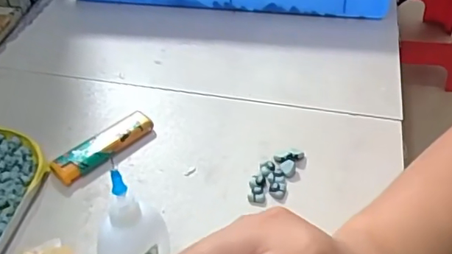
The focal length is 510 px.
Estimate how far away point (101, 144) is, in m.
0.386
